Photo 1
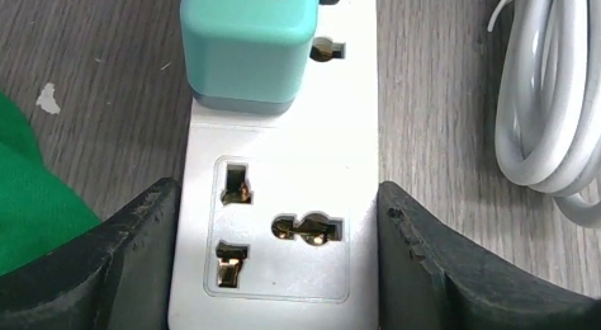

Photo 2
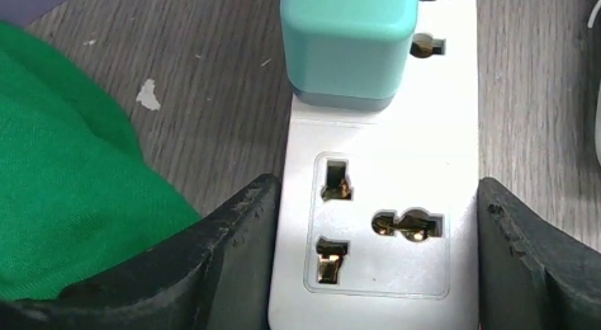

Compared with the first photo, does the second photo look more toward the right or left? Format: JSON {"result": "left"}
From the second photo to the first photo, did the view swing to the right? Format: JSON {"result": "yes"}
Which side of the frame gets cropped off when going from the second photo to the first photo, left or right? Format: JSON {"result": "left"}
